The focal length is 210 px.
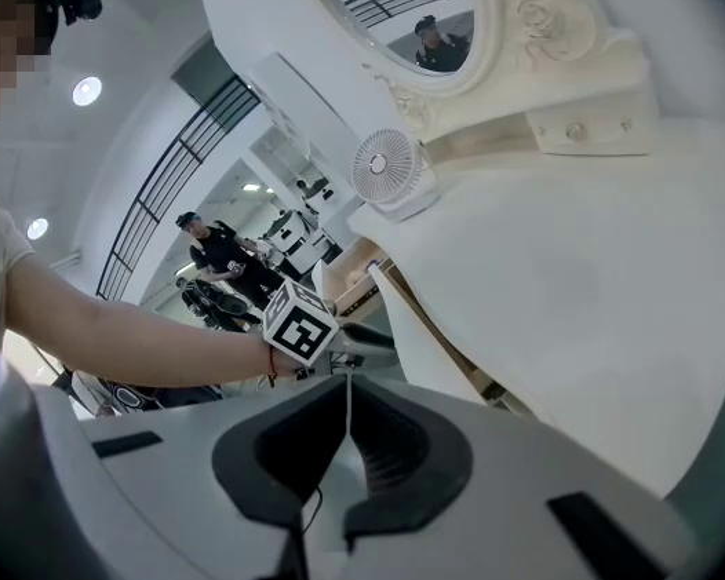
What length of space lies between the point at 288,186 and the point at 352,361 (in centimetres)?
396.2

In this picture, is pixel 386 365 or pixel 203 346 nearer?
pixel 203 346

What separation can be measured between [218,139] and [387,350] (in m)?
4.66

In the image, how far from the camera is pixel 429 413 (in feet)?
0.23

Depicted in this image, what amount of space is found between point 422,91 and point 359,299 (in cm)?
62.1

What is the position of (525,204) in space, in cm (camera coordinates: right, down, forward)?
(20.8, -10.5, 21.4)

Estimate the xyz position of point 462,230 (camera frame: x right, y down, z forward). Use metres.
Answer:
(0.143, -0.083, 0.274)

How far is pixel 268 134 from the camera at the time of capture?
2986 millimetres

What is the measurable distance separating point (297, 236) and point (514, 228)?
9.813 feet

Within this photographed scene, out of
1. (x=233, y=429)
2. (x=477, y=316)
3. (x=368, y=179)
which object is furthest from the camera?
(x=368, y=179)

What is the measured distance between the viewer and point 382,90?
56.6 cm

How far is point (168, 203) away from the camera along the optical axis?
299.0 cm

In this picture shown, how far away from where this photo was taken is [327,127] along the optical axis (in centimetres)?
116.0

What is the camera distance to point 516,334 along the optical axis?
5.55 inches

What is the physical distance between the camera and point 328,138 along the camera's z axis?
3.925ft

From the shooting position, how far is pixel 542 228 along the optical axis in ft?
0.58

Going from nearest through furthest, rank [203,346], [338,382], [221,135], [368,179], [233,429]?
[233,429], [338,382], [203,346], [368,179], [221,135]

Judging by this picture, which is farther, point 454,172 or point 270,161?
point 270,161

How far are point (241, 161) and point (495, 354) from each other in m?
4.43

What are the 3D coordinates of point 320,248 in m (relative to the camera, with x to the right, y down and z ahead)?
(-0.627, -0.616, 3.023)

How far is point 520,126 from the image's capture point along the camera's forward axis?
273 mm

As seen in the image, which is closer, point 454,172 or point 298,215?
point 454,172

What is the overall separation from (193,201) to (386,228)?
4461 millimetres
